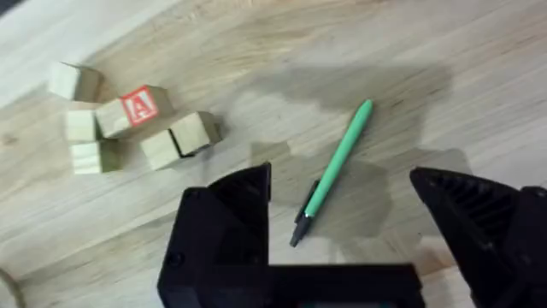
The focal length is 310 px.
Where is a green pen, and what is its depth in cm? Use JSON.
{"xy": [321, 186], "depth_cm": 27.1}
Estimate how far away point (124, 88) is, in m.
0.31
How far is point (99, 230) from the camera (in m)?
0.33
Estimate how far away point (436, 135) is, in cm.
25.9
